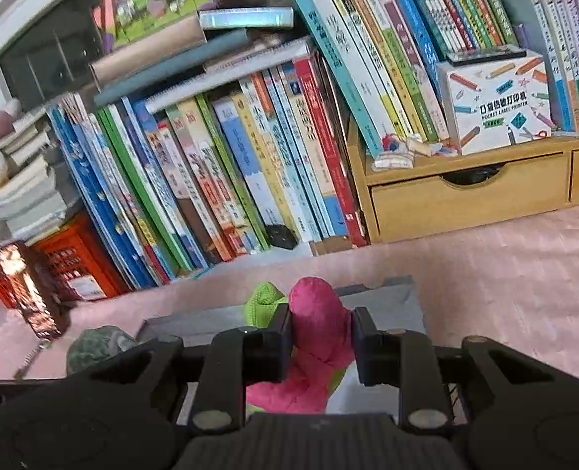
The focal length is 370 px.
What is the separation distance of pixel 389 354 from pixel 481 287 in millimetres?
279

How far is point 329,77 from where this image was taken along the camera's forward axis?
1.241 ft

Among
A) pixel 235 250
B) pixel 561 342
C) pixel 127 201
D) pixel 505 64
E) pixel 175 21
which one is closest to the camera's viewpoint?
pixel 561 342

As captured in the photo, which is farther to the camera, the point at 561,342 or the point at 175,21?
the point at 175,21

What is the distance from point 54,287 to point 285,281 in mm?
392

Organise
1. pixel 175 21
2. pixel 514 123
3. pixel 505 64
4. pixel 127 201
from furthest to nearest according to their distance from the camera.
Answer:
1. pixel 127 201
2. pixel 175 21
3. pixel 514 123
4. pixel 505 64

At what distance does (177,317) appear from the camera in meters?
0.396

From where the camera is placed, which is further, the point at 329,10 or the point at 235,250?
the point at 235,250

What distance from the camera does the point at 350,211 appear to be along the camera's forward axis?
1.396ft

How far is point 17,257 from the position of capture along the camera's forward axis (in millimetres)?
454

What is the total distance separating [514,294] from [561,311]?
0.051 metres

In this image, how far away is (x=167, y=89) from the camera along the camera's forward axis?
39.9 cm

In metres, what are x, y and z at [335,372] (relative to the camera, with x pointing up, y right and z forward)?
(-0.051, 0.017, 0.131)

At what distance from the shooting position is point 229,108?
434 mm

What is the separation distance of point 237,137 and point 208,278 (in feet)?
0.633

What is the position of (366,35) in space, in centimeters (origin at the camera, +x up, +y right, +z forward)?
(22.6, 8.4, 37.1)

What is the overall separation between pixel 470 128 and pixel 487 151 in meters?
0.035

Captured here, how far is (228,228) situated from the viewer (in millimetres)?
505

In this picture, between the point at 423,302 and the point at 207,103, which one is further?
the point at 207,103

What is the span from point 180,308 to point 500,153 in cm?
42.9

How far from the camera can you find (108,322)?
0.480 metres

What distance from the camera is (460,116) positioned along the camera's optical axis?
344 millimetres

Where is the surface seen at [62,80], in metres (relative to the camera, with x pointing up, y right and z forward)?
(0.349, -0.536, 0.687)
